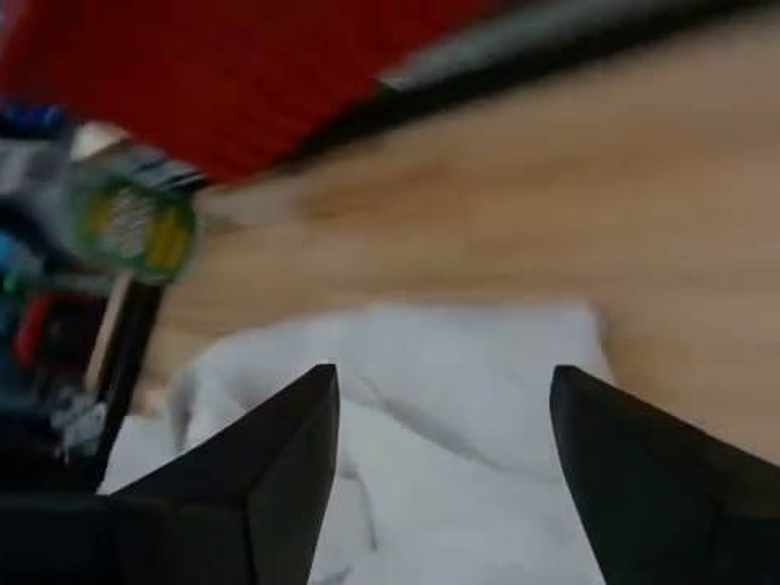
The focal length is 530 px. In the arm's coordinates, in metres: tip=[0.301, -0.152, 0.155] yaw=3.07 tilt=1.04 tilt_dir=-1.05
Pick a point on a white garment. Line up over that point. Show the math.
White garment: pixel (410, 413)
Spot straight below the gripper: (693, 461)
Error right in the image ≈ -0.139 m
Error up in the image ≈ 0.038 m
Image right, in the arm's axes = (cos(yaw), sin(yaw)) = (cos(3.07), sin(3.07)) = (-0.997, 0.072)
Image up, in the arm's axes = (-sin(yaw), cos(yaw)) = (-0.072, -0.997)
Move = error right * image right + error up * image up = -0.139 * (-0.997, 0.072) + 0.038 * (-0.072, -0.997) = (0.136, -0.048) m
Goal = tip + move = (0.301, -0.152) + (0.136, -0.048) = (0.437, -0.200) m
Distance to move = sqrt(0.136^2 + (-0.048)^2) = 0.144 m
Already lined up (within 0.02 m)? 0.144 >= 0.02, so no
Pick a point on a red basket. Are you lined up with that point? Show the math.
Red basket: pixel (233, 73)
Spot straight below the gripper: (693, 461)
Error right in the image ≈ -0.216 m
Error up in the image ≈ 0.282 m
Image right, in the arm's axes = (cos(yaw), sin(yaw)) = (cos(3.07), sin(3.07)) = (-0.997, 0.072)
Image up, in the arm's axes = (-sin(yaw), cos(yaw)) = (-0.072, -0.997)
Move = error right * image right + error up * image up = -0.216 * (-0.997, 0.072) + 0.282 * (-0.072, -0.997) = (0.195, -0.297) m
Goal = tip + move = (0.301, -0.152) + (0.195, -0.297) = (0.496, -0.449) m
Distance to move = sqrt(0.195^2 + (-0.297)^2) = 0.355 m
Lined up (within 0.02 m)? 0.355 >= 0.02, so no
